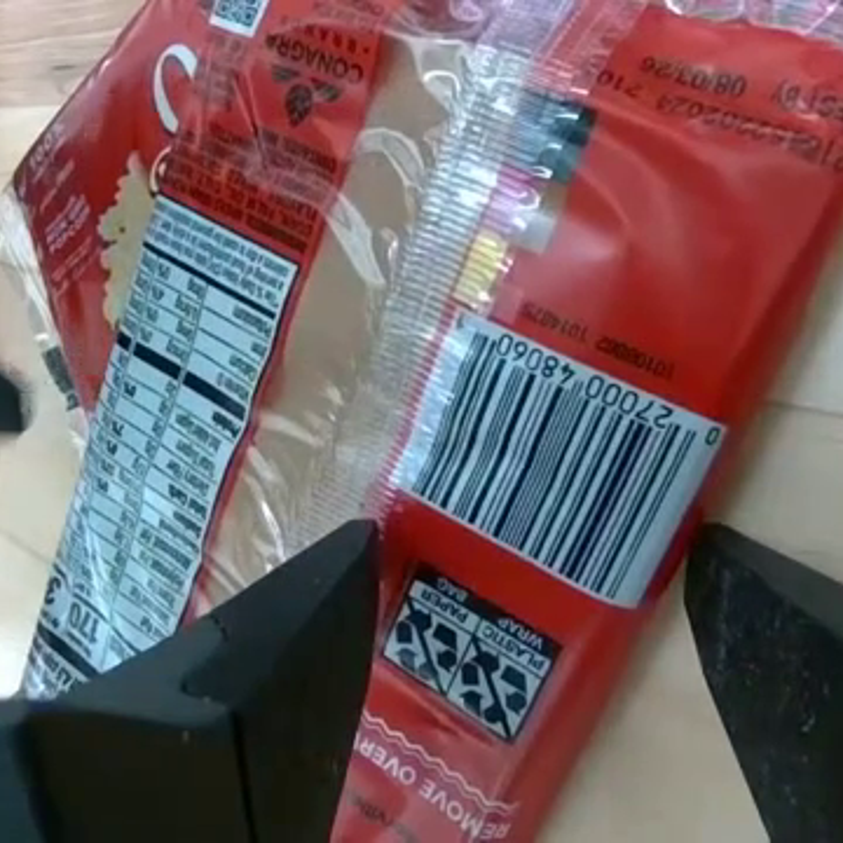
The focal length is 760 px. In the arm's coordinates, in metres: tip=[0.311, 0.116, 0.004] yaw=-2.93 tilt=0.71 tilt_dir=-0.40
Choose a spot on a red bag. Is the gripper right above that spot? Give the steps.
Red bag: pixel (581, 399)
Where the gripper would land: (535, 553)
Error right in the picture: about 0.013 m
Error up in the picture: about 0.021 m
Picture right, in the arm's axes = (cos(yaw), sin(yaw)) = (cos(-2.93), sin(-2.93)) = (-0.978, -0.210)
Picture up, in the arm's axes = (-sin(yaw), cos(yaw)) = (0.210, -0.978)
Move = error right * picture right + error up * picture up = 0.013 * (-0.978, -0.210) + 0.021 * (0.210, -0.978) = (-0.008, -0.023) m
Goal = tip + move = (0.311, 0.116) + (-0.008, -0.023) = (0.303, 0.093) m
Distance to move = sqrt((-0.008)^2 + (-0.023)^2) = 0.024 m
Lined up (within 0.02 m)? 0.024 >= 0.02, so no
